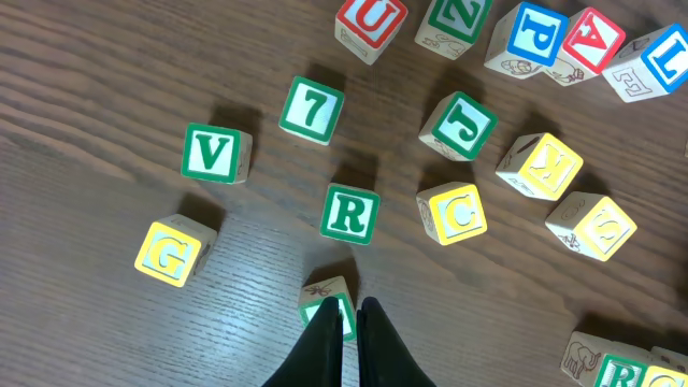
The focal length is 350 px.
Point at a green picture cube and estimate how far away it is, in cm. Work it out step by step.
Location: (216, 159)
Edges: (184, 149), (249, 159)
Size in pixels = √((249 - 184)² + (159 - 149)²) = 66 px
True size ≈ 3.5 cm
Distance = focal length × true size / size in pixels = 350 × 3.5 / 66 = 18.6 cm
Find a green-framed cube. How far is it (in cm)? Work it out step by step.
Location: (309, 118)
Edges: (302, 136), (321, 85)
Size in pixels = √((321 - 302)² + (136 - 85)²) = 54 px
True size ≈ 3.0 cm
Distance = focal length × true size / size in pixels = 350 × 3.0 / 54 = 19.4 cm
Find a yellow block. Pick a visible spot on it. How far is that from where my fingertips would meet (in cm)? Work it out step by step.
Where the fingertips would meet: at (343, 317), depth ≈ 9.5 cm
Yellow block: at (459, 220), depth ≈ 20.2 cm
Forward = object depth - fingertip depth = 20.2 - 9.5 = 10.7 cm
Right of the fingertips ≈ 6.6 cm
Down from the fingertips ≈ -1.8 cm
Straight-line distance = √(forward² + right² + down²) = √(10.7² + 6.6² + (-1.8)²) = 12.7 cm
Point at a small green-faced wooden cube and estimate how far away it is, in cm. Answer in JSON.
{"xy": [330, 288], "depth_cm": 21.5}
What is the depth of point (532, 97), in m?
0.229
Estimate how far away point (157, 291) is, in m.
0.227
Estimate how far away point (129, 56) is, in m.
0.214
